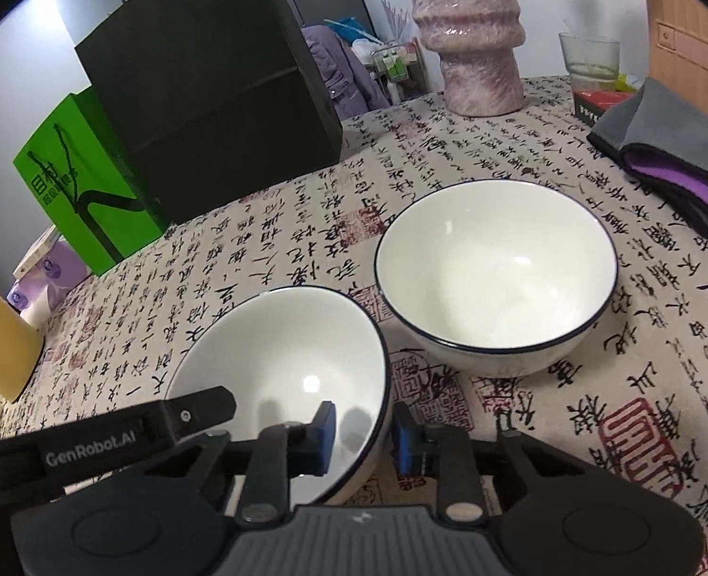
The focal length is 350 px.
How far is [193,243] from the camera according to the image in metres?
0.414

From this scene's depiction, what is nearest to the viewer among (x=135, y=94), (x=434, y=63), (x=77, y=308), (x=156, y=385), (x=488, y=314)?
(x=488, y=314)

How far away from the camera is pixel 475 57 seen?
1.150ft

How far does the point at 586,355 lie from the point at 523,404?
0.049 metres

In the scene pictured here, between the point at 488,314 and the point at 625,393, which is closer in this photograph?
the point at 625,393

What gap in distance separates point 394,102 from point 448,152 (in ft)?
5.735

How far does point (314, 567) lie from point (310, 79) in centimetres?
43.6

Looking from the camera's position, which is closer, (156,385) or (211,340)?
(211,340)

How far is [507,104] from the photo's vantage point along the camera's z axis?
38.8cm

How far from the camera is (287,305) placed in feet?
0.547

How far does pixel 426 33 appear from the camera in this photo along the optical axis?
13.99 inches

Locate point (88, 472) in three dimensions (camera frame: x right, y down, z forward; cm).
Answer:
(-9.0, 5.8, 7.9)

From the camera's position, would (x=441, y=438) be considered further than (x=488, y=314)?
No

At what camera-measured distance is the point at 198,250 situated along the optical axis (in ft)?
1.293

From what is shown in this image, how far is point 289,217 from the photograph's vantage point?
14.33 inches

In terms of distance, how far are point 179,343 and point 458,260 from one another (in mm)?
244

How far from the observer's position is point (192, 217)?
18.45 inches

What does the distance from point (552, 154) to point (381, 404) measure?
0.330m

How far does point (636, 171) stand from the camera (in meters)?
0.217

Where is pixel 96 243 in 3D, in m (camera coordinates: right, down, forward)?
(-0.428, -0.088, 0.464)

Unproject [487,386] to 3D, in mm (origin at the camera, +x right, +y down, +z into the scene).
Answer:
(71, 51, 171)

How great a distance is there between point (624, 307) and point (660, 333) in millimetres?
30

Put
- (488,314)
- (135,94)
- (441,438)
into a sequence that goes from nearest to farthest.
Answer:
(441,438) < (488,314) < (135,94)
